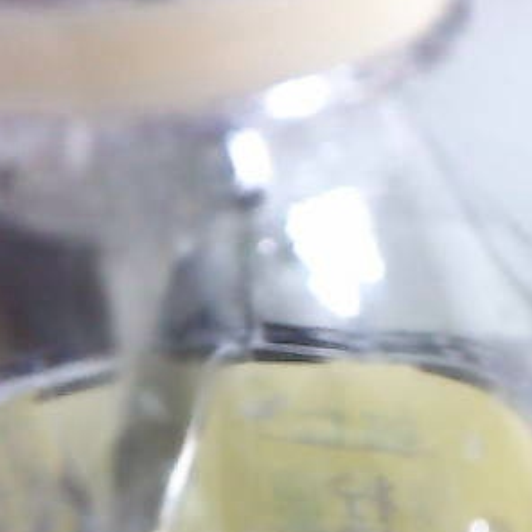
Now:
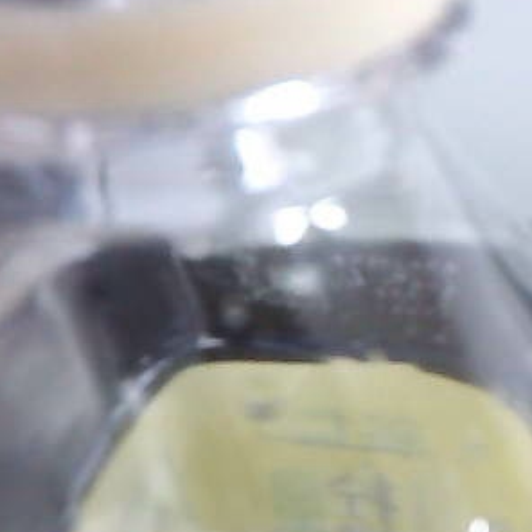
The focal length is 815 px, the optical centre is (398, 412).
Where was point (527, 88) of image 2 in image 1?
out of view
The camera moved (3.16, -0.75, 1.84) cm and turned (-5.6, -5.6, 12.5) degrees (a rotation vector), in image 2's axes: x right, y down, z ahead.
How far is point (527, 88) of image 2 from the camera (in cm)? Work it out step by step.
Same point in image 1: out of view, so can't triangulate
Depth by eye ~ 30.3 cm
